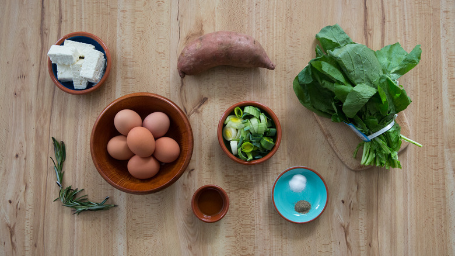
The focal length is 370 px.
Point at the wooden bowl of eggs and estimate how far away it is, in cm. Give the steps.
Position in the image: (141, 142)
Edges: (93, 162), (189, 123)
Apparent size = √((189 - 93)² + (162 - 123)²) = 104 px
Physical size ≈ 16.6 cm
Distance from the camera = focal length × physical size / apparent size = 370 × 16.6 / 104 = 59.1 cm
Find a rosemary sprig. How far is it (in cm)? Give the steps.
Position in the image: (69, 192)
Edges: (52, 137), (87, 210)
Apparent size = √((87 - 52)² + (210 - 137)²) = 81 px
Physical size ≈ 14.3 cm
Distance from the camera = focal length × physical size / apparent size = 370 × 14.3 / 81 = 65.3 cm
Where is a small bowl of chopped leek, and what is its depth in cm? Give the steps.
Position in the image: (249, 132)
Edges: (224, 113), (275, 152)
Apparent size = √((275 - 224)² + (152 - 113)²) = 64 px
Physical size ≈ 10.9 cm
Distance from the camera = focal length × physical size / apparent size = 370 × 10.9 / 64 = 63.0 cm
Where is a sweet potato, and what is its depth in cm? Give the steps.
Position in the image: (222, 53)
Edges: (179, 56), (264, 51)
Apparent size = √((264 - 179)² + (56 - 51)²) = 85 px
Physical size ≈ 14.7 cm
Distance from the camera = focal length × physical size / apparent size = 370 × 14.7 / 85 = 64.0 cm
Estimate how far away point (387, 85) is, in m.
0.593
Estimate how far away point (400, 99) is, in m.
0.600
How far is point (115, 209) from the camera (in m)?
0.666
